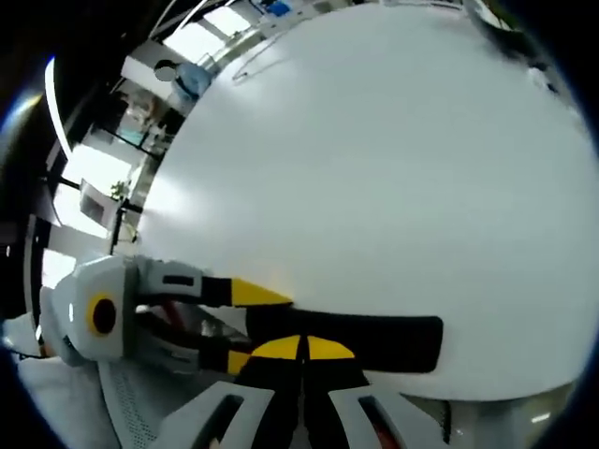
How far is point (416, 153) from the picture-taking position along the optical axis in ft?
0.431

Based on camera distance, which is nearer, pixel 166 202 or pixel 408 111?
pixel 408 111

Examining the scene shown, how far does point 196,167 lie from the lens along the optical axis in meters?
0.364

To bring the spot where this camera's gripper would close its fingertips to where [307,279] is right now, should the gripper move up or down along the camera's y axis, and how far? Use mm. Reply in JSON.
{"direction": "up", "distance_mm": 26}

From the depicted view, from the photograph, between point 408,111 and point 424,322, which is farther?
point 408,111

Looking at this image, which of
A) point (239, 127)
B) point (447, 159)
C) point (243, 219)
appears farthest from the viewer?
point (239, 127)

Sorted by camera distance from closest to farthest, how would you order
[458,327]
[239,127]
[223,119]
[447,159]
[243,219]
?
[458,327]
[447,159]
[243,219]
[239,127]
[223,119]

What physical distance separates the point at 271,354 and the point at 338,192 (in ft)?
0.440

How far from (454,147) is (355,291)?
0.477ft

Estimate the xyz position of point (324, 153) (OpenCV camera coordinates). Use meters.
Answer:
(0.023, -0.088, 0.181)

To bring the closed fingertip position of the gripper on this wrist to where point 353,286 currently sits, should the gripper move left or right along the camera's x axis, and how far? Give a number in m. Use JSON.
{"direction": "right", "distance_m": 0.026}

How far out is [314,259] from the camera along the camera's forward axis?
159 millimetres

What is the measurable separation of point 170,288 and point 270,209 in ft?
0.406

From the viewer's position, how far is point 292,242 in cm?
17.5

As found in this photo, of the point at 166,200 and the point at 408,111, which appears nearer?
the point at 408,111

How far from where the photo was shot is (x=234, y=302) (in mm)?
130

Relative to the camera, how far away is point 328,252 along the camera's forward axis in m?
0.154

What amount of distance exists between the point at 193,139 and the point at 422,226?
0.602m

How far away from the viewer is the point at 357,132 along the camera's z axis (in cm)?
16.7

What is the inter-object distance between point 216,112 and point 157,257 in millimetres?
412

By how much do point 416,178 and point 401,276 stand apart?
76 millimetres

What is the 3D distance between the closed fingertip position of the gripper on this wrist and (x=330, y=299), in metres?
0.023

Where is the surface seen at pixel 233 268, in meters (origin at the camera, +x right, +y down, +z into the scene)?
(-0.074, 0.029, 0.209)

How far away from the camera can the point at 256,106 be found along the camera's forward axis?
299mm

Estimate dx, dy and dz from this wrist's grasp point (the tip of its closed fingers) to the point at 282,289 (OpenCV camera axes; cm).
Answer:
(-2.7, -1.4, 4.1)

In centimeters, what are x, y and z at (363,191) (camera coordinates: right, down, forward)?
(5.1, -4.1, 15.0)

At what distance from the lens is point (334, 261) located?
149mm
